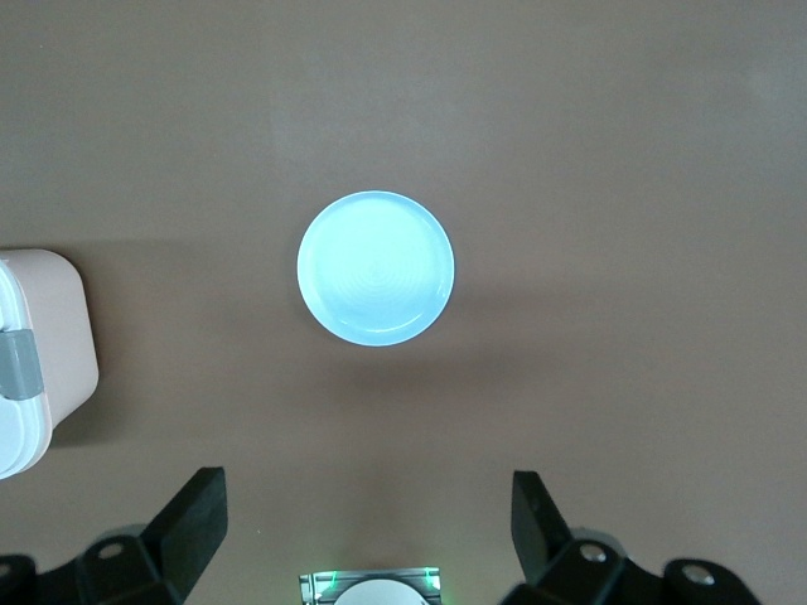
Would the gripper still be short of the light blue plate at 373,259 after advancing 23 centimeters in the direction it points?
Answer: yes
How far does the light blue plate at 373,259 sit to either side of the jaws? [centimeters] Use a full sentence.
Answer: To be in line with the light blue plate at 373,259, the fingertips should slide 2.4 centimeters left.
